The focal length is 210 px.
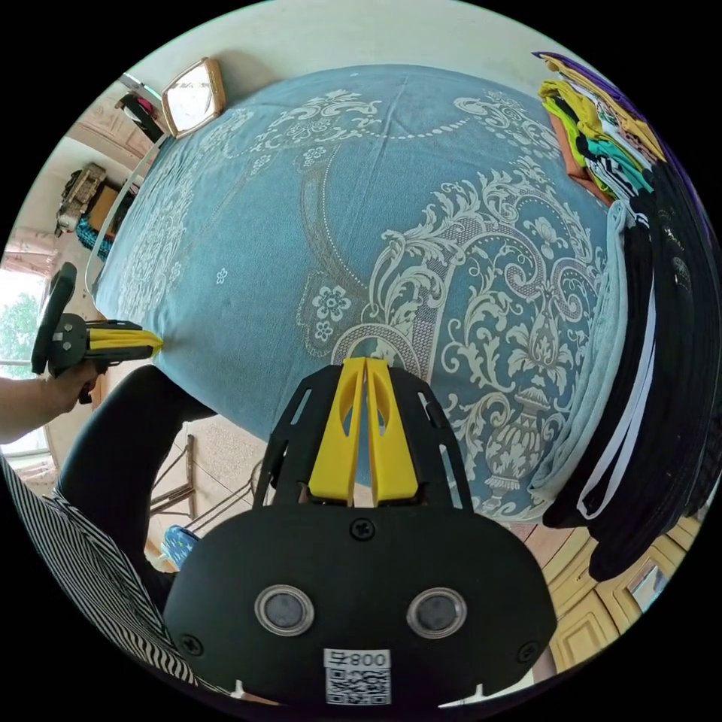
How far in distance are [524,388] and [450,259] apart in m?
0.16

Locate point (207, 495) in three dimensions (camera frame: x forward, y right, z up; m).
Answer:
(1.003, -1.019, -0.825)

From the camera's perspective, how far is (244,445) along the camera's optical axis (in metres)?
0.96

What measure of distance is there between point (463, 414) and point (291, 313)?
0.22 m

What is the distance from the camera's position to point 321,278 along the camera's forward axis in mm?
227

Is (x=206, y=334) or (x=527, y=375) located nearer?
(x=527, y=375)

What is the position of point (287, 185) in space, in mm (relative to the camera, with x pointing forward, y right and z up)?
(242, -119, 282)

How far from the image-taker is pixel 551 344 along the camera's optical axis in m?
0.18

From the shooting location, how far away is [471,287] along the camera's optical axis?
19.8 centimetres

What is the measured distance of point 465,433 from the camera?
195mm

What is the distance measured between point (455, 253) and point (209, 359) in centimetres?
34.5

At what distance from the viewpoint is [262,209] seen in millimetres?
248

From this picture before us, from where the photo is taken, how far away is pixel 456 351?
0.20 metres

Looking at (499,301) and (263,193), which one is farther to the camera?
(263,193)

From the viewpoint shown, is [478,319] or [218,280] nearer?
[478,319]

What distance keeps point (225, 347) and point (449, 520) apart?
30.0 centimetres

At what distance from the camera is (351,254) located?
0.22 meters

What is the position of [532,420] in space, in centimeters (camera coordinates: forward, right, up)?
(18.4, 18.4, -5.7)

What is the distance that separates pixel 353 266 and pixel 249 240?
6.92 inches

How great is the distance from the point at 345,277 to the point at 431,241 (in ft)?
0.35

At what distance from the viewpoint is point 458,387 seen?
198 mm
